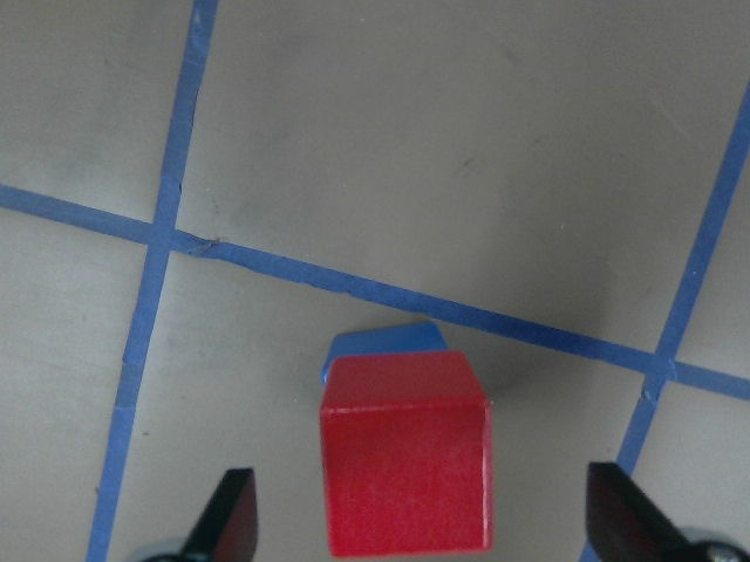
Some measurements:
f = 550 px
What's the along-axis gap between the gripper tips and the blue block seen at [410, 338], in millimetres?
Approx. 69 mm.

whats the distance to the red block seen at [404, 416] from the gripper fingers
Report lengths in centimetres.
About 2.1 cm from the red block seen at [404, 416].

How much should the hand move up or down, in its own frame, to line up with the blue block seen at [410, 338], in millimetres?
The up/down offset of the blue block seen at [410, 338] from the tool axis, in the gripper's own frame, is 26 mm up.

